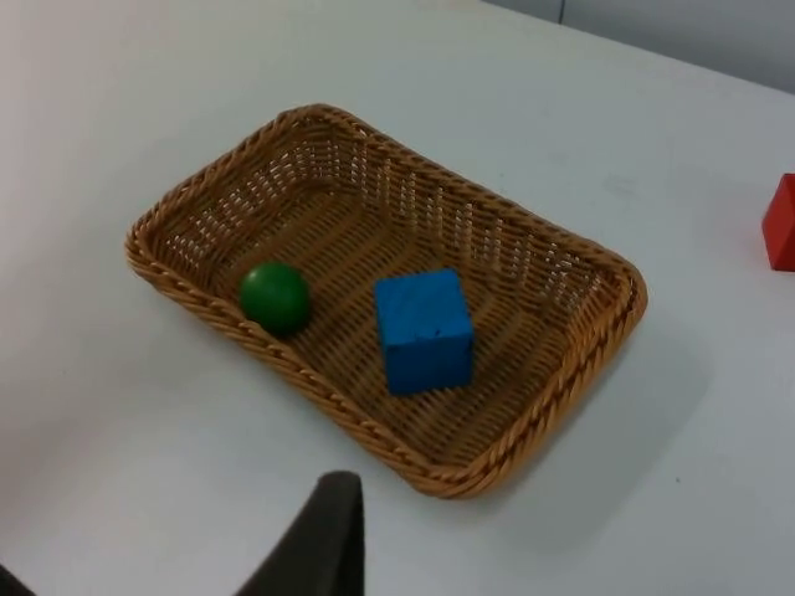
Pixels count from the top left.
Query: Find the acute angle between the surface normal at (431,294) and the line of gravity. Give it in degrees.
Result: roughly 2°
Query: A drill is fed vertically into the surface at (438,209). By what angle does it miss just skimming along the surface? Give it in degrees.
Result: roughly 14°
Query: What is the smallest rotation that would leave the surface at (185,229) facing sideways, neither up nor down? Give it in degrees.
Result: roughly 17°
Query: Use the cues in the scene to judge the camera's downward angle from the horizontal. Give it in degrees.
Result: roughly 48°
